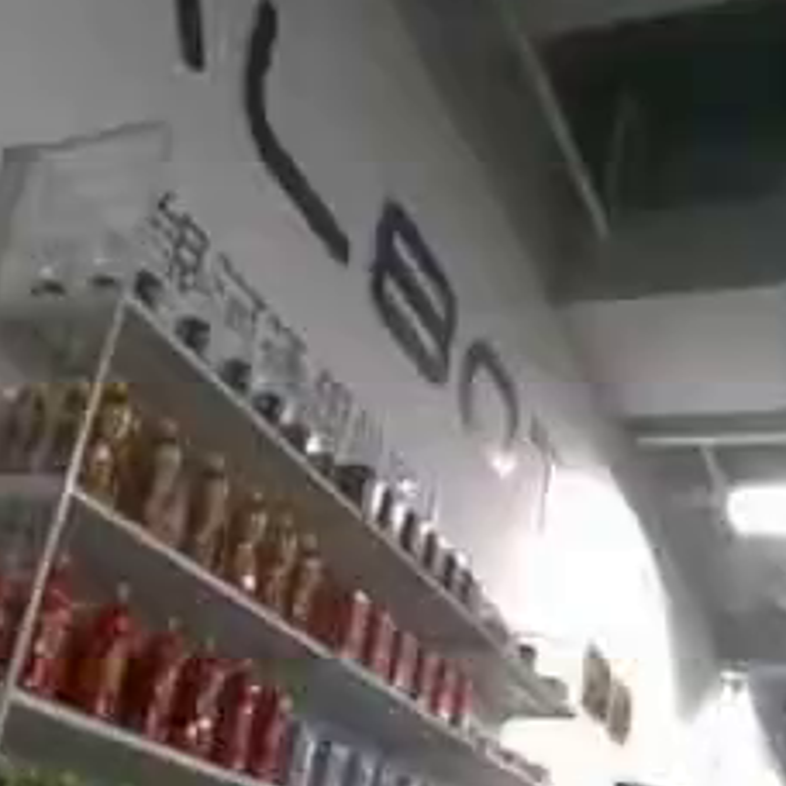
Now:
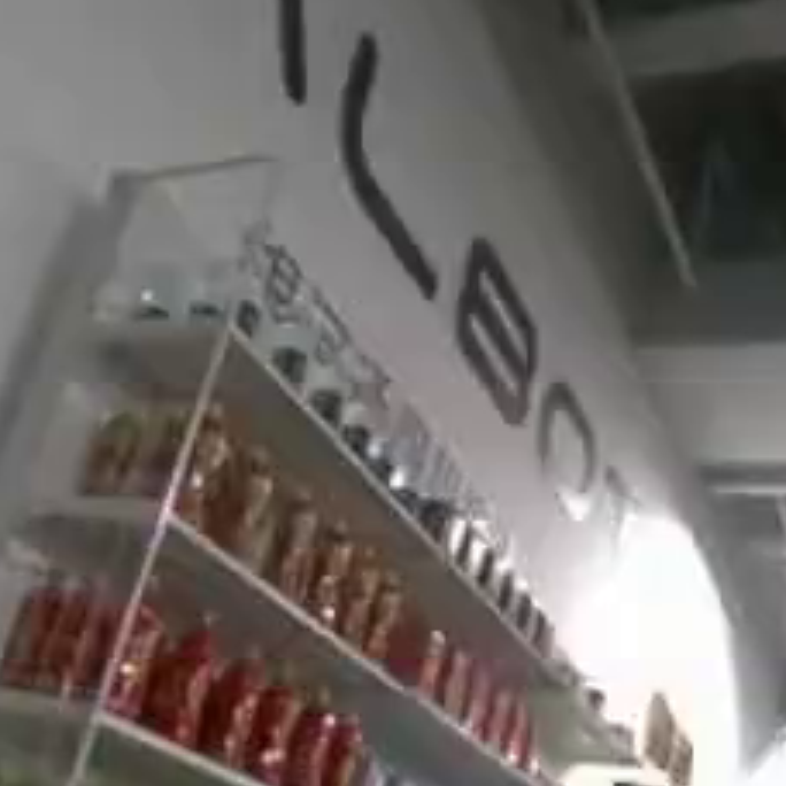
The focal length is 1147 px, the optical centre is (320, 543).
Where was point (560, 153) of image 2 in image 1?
[469, 112]
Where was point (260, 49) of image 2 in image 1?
[156, 20]
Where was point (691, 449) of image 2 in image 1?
[613, 403]
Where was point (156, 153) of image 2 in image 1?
[53, 129]
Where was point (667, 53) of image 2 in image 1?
[569, 8]
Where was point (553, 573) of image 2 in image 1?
[479, 531]
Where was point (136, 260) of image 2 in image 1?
[33, 234]
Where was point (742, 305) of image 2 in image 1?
[657, 257]
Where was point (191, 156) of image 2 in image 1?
[86, 127]
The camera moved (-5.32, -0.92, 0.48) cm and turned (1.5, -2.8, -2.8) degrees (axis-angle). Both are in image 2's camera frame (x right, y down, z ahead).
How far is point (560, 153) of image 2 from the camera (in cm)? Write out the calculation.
Match in image 1: (469, 112)
Lens distortion: small
Without the rotation = (469, 112) rotated by (-1.5, 2.8, 2.8) degrees = (545, 152)
Parallax in x = 545 - 560 = -15 px
Pixels from centre = 545 - 320 = 225 px
Depth = (focal length * move right - pixels from centre * move ahead) / parallax = (1147 * (-5.32) - 225 * 0.48) / (-15) = (-6102.04 - 108) / (-15) = -6210.04 / (-15) = 414.0 cm
